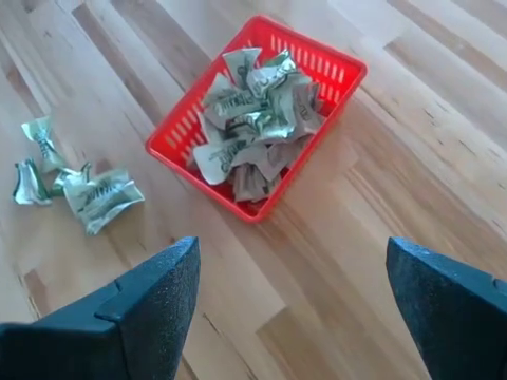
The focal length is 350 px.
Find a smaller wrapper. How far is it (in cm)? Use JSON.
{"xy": [31, 194], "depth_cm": 32.7}
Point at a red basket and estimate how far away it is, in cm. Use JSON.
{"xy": [334, 69], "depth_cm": 28.6}
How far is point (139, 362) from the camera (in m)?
0.067
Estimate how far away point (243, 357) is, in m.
0.267
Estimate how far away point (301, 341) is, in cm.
26.4
